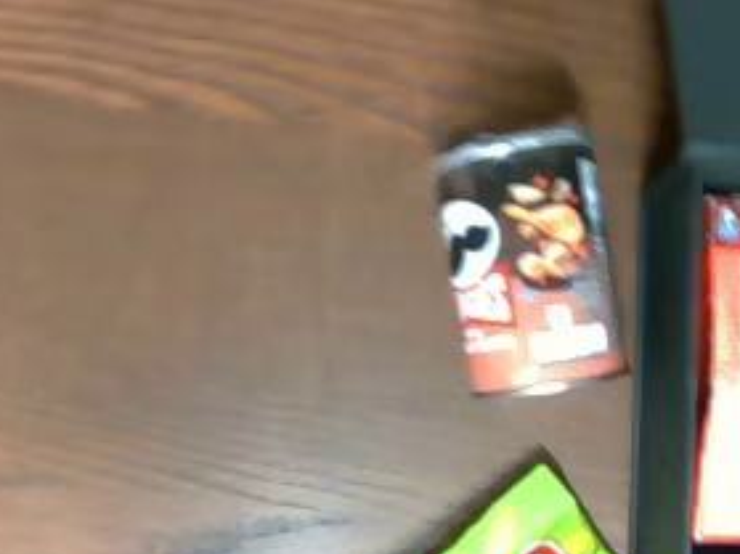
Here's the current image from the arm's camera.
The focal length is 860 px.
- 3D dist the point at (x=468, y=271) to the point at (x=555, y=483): 11.1 centimetres.
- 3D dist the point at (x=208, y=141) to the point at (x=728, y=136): 23.3 centimetres.
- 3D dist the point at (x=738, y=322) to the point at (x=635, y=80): 12.9 centimetres.
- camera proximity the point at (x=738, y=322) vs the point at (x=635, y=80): The point at (x=738, y=322).
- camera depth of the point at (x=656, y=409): 36.3 centimetres.
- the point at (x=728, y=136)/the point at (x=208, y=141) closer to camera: The point at (x=728, y=136).
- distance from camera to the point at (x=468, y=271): 34.9 centimetres.
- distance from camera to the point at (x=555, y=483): 38.3 centimetres.
